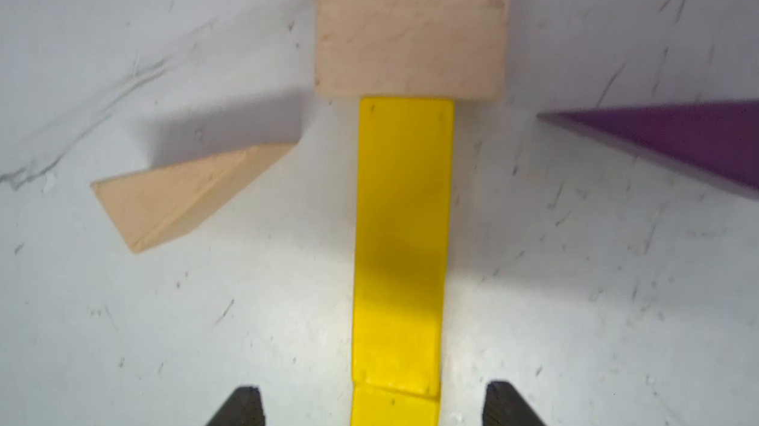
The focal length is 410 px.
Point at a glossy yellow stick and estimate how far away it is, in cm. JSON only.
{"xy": [402, 249], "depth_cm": 13.3}
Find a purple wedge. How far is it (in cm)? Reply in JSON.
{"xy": [724, 148], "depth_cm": 9.9}
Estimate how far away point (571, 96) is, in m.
0.131
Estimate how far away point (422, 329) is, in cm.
13.4
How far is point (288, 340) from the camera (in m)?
0.160
